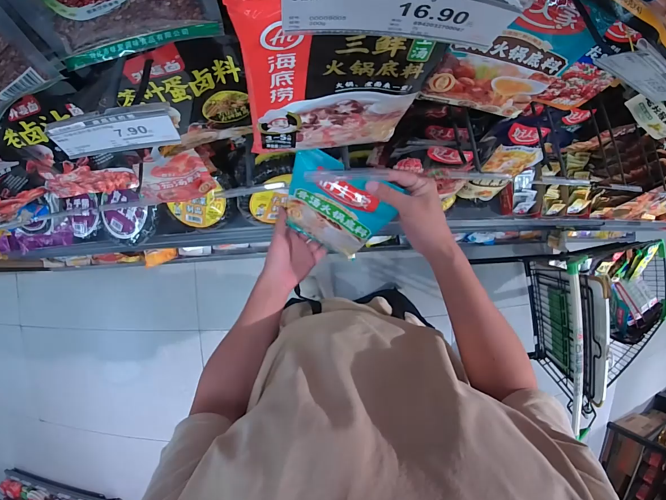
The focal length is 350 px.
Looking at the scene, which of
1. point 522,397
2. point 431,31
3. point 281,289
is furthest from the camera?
point 281,289

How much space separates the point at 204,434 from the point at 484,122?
589 millimetres

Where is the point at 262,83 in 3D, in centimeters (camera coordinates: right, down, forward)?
(-4.9, -11.9, 22.6)

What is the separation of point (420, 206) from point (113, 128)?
35.8 centimetres

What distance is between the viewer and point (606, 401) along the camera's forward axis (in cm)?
178.5

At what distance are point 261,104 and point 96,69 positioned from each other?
0.577 ft

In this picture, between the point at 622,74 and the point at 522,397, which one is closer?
the point at 622,74

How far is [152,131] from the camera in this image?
20.4cm

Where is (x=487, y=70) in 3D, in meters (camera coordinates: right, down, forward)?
(0.166, -0.190, 0.308)

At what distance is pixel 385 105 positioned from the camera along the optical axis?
0.918ft

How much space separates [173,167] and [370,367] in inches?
18.97

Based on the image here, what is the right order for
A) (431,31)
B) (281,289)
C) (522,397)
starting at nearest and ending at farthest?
(431,31) < (522,397) < (281,289)

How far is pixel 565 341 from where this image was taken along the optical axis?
942 millimetres

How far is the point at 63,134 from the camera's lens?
0.588 ft

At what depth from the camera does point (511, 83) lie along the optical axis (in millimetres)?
324

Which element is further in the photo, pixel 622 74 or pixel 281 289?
pixel 281 289

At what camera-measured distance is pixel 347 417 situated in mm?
274

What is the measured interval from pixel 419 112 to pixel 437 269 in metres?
0.254

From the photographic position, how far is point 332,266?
4.959 feet

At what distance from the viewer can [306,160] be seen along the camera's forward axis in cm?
46.0

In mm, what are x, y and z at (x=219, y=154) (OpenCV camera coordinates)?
(-252, -215, 734)

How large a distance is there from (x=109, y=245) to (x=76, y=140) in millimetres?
790
